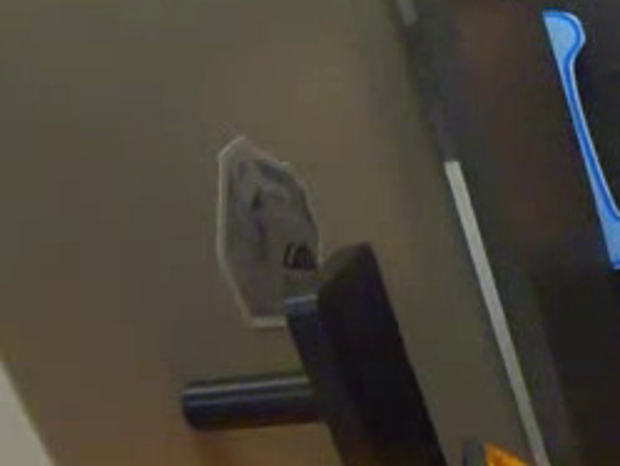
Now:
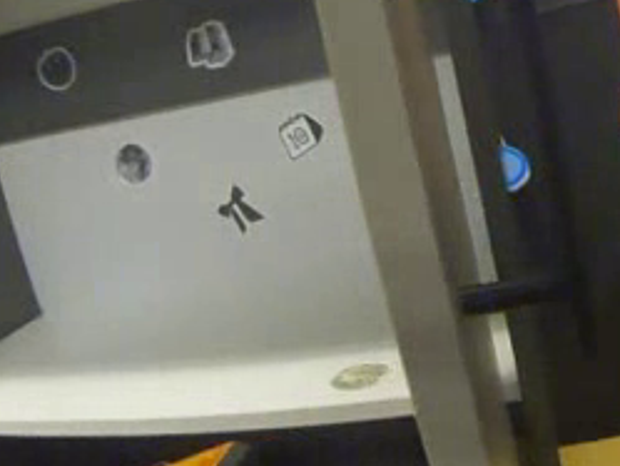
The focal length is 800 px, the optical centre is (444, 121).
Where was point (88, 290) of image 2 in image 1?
hidden
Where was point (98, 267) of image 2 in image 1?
hidden
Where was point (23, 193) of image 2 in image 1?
hidden
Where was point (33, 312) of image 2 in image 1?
hidden
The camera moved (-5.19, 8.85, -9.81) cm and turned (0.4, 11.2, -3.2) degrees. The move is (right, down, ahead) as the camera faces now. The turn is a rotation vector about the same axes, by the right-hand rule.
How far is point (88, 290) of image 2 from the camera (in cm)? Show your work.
In image 1: hidden, so can't triangulate
Depth by eye ≈ 76.1 cm
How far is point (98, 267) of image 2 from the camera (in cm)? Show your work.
In image 1: hidden, so can't triangulate
Depth by eye ≈ 75.8 cm
